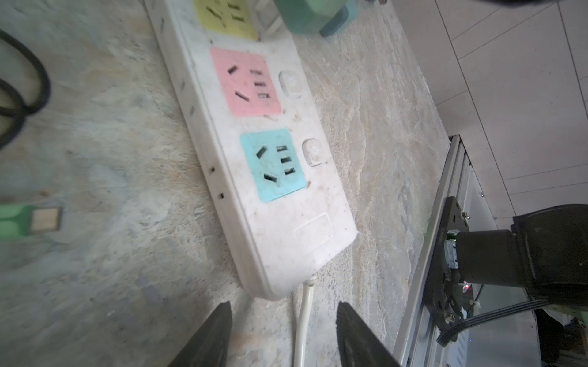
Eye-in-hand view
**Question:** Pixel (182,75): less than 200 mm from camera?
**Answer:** Yep.

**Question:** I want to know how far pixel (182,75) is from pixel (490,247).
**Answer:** Looks like 353 mm.

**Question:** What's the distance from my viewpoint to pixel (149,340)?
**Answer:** 90 mm.

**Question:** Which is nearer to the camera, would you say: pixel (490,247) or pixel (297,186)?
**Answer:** Pixel (297,186) is closest.

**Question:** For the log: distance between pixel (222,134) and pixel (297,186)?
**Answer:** I get 48 mm.

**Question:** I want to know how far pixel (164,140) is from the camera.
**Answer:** Looks like 109 mm.

